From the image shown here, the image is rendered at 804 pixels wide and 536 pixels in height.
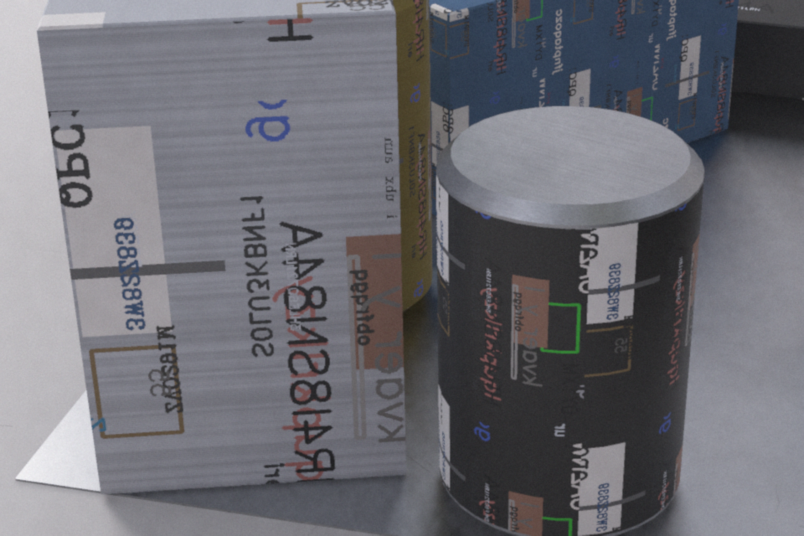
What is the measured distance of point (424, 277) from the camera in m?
0.569

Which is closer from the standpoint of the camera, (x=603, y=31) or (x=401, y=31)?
(x=401, y=31)

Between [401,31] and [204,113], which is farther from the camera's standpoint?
[401,31]

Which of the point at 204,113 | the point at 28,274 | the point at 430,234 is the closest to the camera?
the point at 204,113

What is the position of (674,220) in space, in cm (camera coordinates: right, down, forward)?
(7.2, -1.2, 41.0)

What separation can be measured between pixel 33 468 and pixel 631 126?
0.705 feet

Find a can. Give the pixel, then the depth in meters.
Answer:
(565, 317), 0.413 meters

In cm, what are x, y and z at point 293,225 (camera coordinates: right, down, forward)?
(-3.1, -1.2, 44.0)

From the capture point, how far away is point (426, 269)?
0.570 meters

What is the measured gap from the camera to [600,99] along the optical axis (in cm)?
65.7

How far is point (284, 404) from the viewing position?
1.535 ft

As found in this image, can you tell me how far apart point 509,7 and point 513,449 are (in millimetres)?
229

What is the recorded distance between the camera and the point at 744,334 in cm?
55.5

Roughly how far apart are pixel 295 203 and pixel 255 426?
76 mm

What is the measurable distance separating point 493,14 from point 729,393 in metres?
0.179

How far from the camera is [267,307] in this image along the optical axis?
0.451 meters

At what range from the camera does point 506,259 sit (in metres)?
0.410

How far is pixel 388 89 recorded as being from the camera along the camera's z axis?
0.422 m
